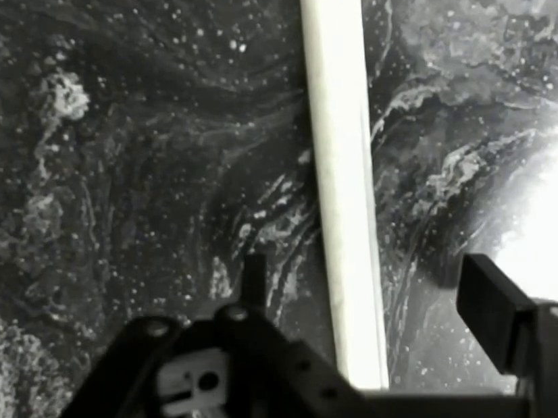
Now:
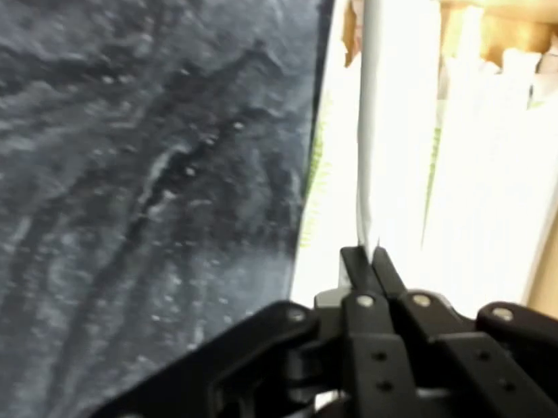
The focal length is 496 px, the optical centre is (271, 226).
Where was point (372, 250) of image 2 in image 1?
moved
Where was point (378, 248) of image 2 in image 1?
moved
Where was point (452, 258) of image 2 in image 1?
out of view
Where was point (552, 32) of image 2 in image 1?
out of view
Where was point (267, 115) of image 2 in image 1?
out of view
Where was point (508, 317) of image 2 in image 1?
on the gripper
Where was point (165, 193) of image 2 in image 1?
out of view
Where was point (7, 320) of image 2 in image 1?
hidden
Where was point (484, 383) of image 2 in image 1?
on the gripper
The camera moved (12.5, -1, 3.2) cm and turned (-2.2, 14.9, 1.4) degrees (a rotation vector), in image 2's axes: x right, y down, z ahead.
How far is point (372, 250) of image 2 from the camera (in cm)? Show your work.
Match in image 1: it moved, so can't triangulate
Depth by eye ≈ 15.8 cm
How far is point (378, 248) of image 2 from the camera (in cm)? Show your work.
Match in image 1: it moved, so can't triangulate
Depth by eye ≈ 16.0 cm
